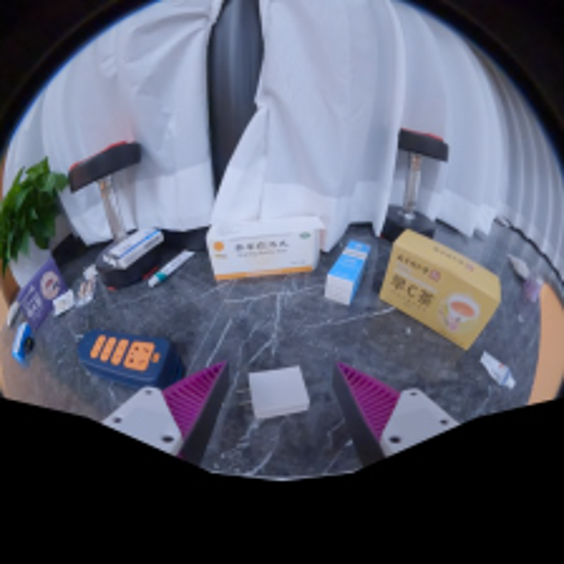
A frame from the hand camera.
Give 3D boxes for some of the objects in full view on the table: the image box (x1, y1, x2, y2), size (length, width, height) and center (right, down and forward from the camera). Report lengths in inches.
- white square box: [249, 368, 310, 418]; [2.1, 1.7, 1.0]; [-0.1, 4.4, 7.7] in

